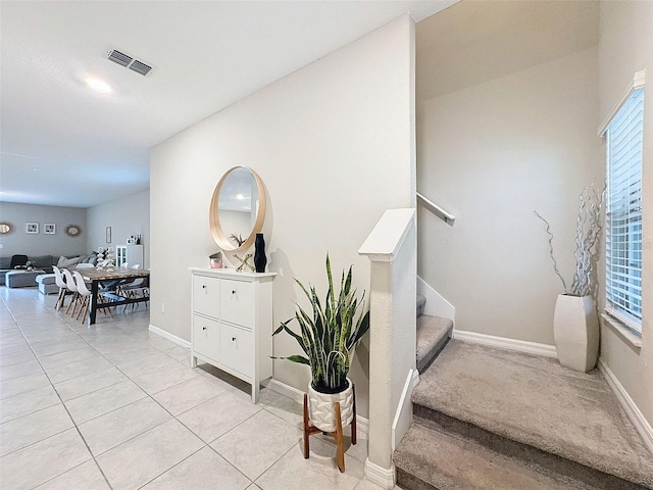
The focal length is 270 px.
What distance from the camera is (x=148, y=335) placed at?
3.52 metres

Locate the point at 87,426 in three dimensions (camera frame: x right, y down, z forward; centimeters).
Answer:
(-152, 115, 174)

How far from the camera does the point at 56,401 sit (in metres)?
2.02

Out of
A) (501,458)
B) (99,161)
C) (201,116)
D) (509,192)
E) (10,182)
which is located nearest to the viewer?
(501,458)

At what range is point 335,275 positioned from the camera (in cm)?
183

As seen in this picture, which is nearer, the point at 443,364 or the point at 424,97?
the point at 443,364

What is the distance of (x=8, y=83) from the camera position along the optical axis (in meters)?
2.18

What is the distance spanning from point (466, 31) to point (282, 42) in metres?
1.23

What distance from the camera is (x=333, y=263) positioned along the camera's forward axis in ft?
6.06

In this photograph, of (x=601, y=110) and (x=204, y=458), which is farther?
(x=601, y=110)

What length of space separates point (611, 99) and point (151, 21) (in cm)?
277

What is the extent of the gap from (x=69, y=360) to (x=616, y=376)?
438cm

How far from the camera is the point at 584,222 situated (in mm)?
1931

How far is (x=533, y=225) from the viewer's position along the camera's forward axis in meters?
2.12

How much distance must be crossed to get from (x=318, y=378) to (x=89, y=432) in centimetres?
149

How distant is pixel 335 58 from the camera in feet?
6.10

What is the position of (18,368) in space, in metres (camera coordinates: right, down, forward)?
(-2.91, 1.16, 2.59)

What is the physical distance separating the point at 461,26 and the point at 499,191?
4.00 ft

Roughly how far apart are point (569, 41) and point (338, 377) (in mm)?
2659

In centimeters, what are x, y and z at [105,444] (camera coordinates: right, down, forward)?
(-128, 115, 158)

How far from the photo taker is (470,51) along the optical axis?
6.53ft

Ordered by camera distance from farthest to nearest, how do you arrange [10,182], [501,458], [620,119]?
[10,182] > [620,119] > [501,458]

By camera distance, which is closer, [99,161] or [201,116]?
[201,116]
